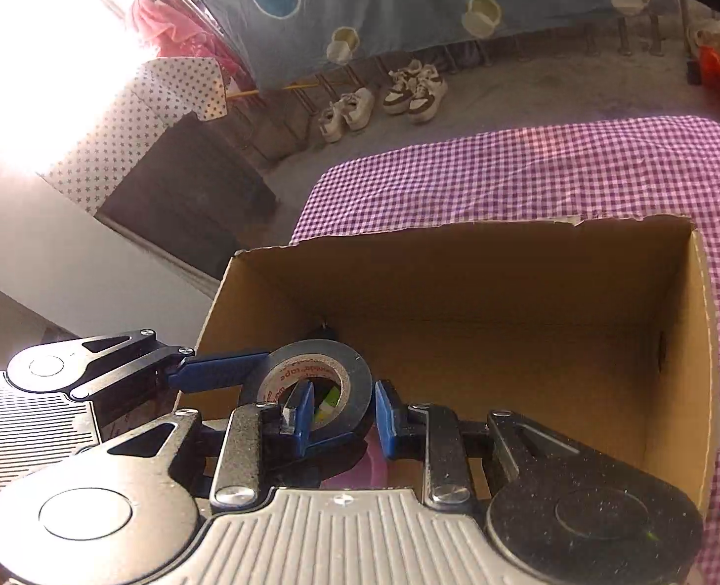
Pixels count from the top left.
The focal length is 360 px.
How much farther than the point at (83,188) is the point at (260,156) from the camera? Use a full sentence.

The range offset of the point at (260,156) beyond the point at (83,188) is 820 millimetres.

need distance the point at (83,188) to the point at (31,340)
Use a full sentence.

A string stretched from the point at (83,188) to the point at (31,340) would measure 708 millimetres.

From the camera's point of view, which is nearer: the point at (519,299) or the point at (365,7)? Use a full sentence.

Measured from the camera, the closer of the point at (519,299) and the point at (365,7) is the point at (519,299).

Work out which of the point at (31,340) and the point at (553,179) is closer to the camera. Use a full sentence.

Checking the point at (31,340) against the point at (553,179), the one with less depth is the point at (553,179).

